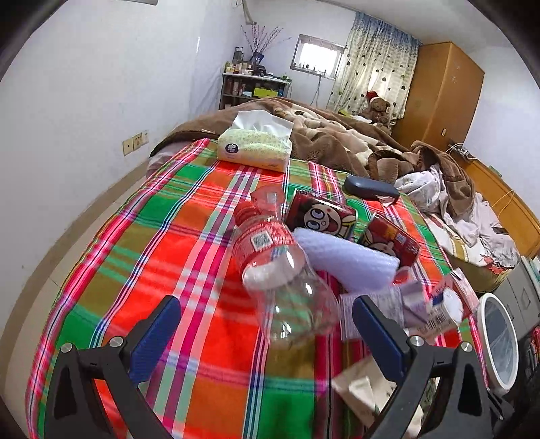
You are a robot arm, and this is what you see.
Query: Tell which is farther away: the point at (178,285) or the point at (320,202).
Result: the point at (320,202)
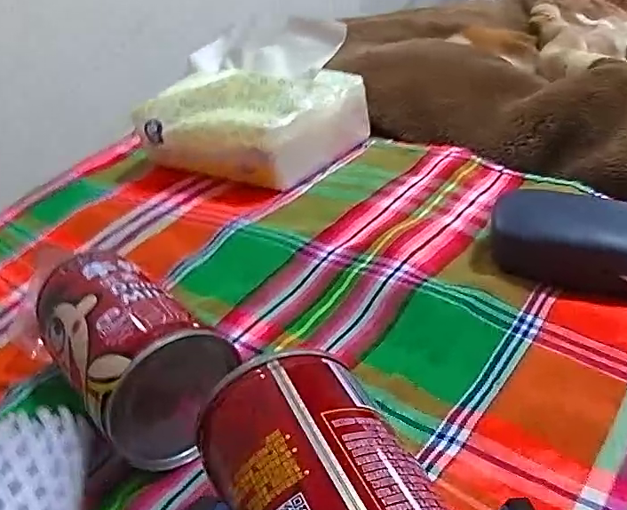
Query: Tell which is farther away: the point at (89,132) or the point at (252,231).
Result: the point at (89,132)
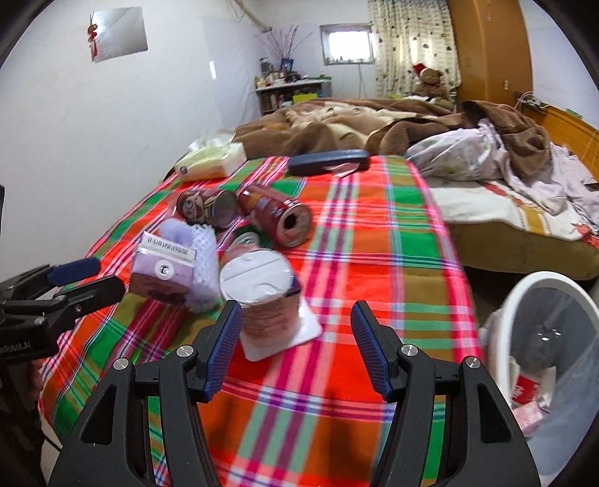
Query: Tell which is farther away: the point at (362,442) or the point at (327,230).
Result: the point at (327,230)
